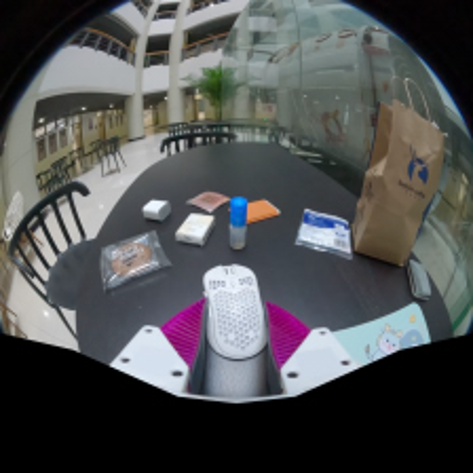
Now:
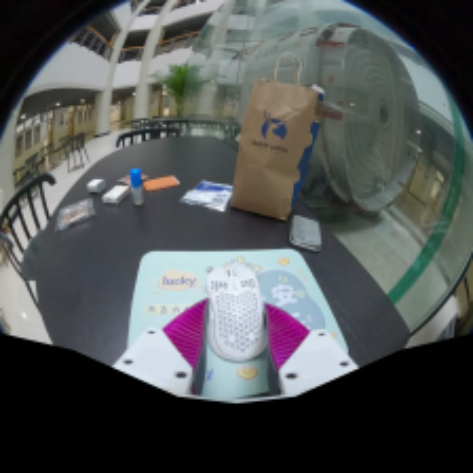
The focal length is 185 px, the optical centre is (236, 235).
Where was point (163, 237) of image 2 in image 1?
[304, 311]
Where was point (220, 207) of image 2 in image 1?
[348, 254]
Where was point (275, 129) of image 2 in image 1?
[420, 171]
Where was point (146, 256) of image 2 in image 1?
hidden
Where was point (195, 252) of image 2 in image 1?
[349, 329]
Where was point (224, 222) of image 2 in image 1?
[360, 277]
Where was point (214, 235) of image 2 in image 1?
[358, 299]
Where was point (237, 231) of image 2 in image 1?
[375, 289]
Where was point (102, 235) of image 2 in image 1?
hidden
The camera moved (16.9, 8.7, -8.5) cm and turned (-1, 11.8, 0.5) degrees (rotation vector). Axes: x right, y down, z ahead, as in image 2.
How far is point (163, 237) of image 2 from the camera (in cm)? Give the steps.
In image 1: (304, 311)
Lens distortion: too large to triangulate
Estimated depth: about 30.6 cm
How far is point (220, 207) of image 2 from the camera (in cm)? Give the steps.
In image 1: (348, 254)
Lens distortion: too large to triangulate
Estimated depth: about 40.3 cm
